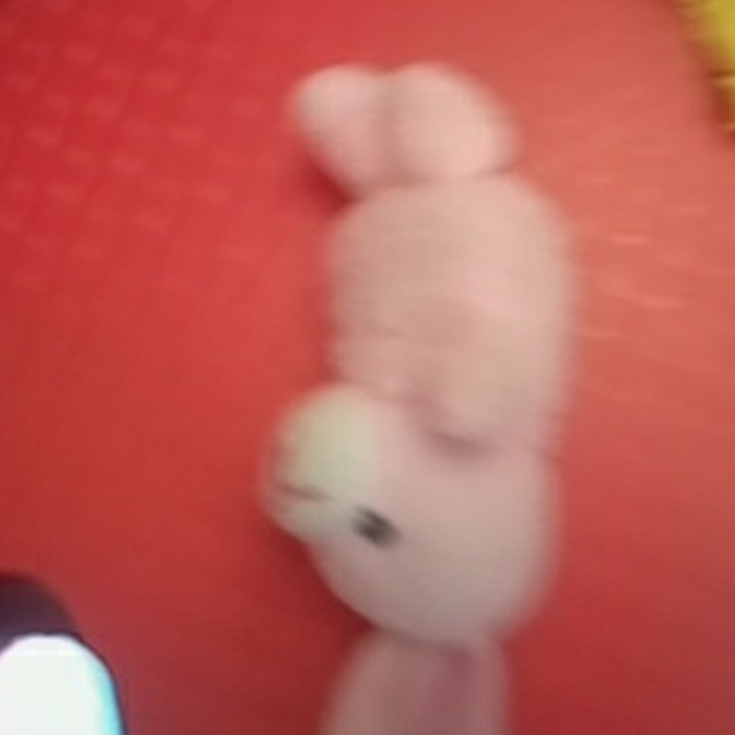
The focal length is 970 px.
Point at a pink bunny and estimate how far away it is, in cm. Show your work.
Position in the image: (416, 483)
Endpoints: (272, 469), (554, 489)
Apparent size = sqrt((554 - 272)^2 + (489 - 469)^2) = 283 px
Real size ≈ 3.8 cm
Depth = focal length * real size / apparent size = 970 * 3.8 / 283 = 13.0 cm
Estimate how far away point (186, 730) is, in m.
0.153
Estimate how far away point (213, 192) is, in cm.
16.8
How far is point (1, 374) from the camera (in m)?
0.162
